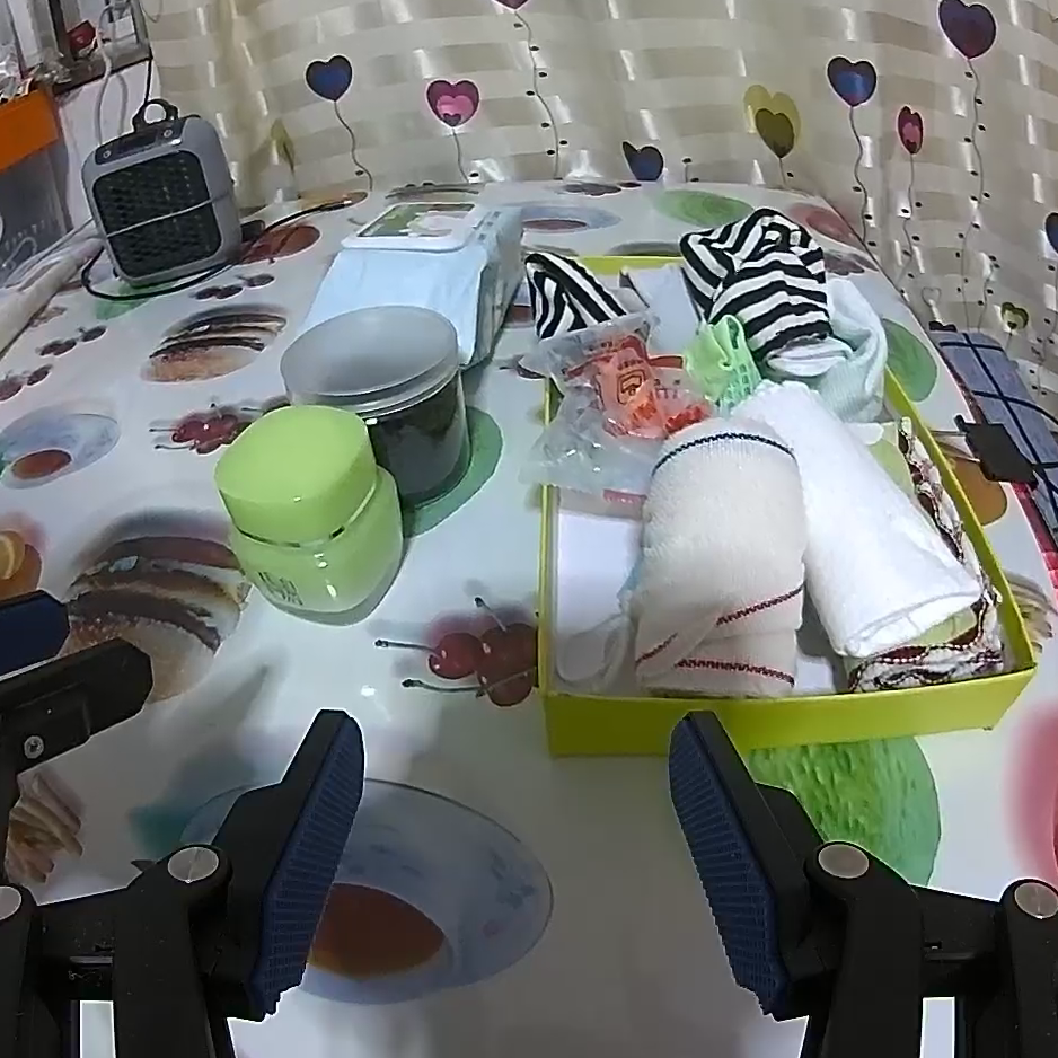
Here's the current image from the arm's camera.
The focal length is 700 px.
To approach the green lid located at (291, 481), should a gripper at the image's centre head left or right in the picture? left
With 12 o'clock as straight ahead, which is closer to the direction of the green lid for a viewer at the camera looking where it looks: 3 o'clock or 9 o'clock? 9 o'clock
